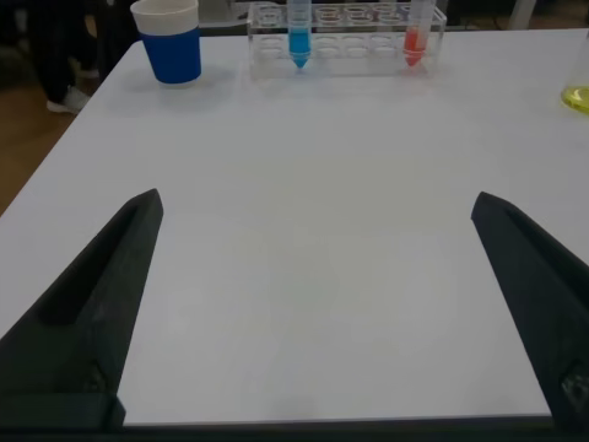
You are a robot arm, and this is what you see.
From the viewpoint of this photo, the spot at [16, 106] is 197 centimetres away.
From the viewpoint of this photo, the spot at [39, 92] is 207 centimetres away.
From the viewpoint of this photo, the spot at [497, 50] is 58 centimetres away.
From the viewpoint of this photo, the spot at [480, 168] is 37 centimetres away.
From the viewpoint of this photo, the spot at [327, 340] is 25 centimetres away.
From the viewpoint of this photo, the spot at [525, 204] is 34 centimetres away.
